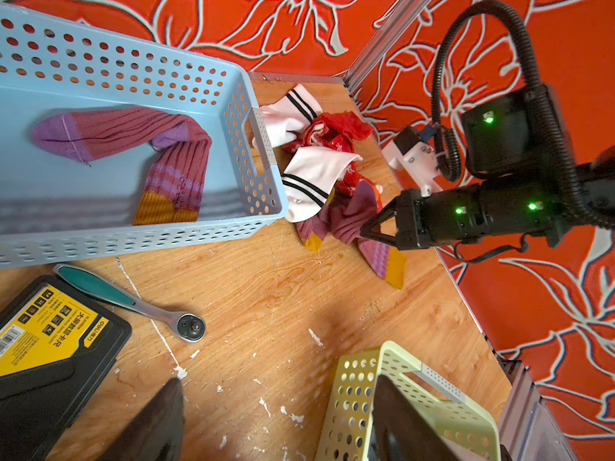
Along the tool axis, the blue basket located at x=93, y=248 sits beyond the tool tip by 0.149 meters.
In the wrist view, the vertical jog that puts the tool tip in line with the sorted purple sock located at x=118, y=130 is 0.048 meters up.
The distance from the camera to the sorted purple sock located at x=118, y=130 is 0.311 meters.
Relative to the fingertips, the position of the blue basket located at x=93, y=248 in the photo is higher.
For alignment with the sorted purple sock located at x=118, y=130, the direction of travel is left.
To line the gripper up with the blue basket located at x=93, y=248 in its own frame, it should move 0.164 meters left and 0.031 meters down.
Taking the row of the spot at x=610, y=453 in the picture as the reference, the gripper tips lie above it.
